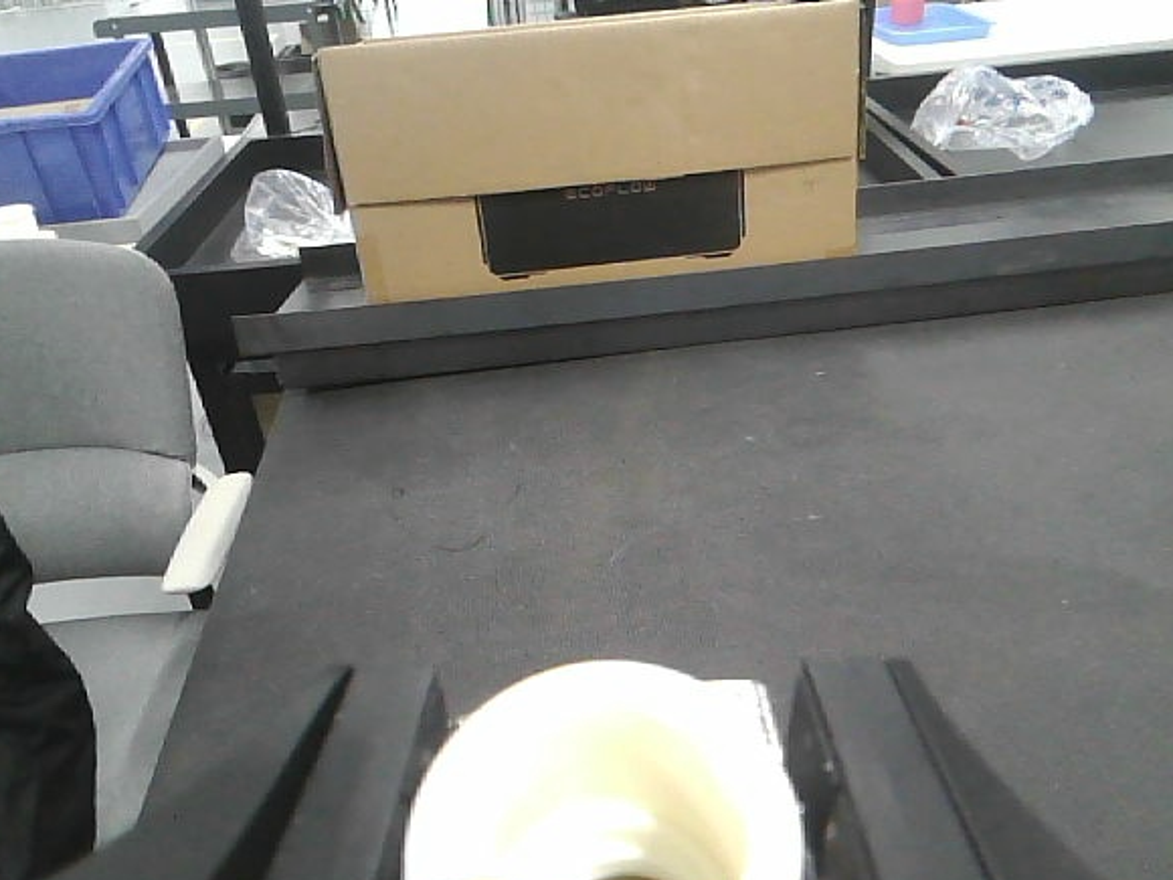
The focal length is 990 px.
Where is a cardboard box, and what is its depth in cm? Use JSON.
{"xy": [595, 150], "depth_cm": 87.8}
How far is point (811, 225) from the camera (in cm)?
93.9
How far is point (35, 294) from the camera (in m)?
1.089
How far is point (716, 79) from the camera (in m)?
0.864
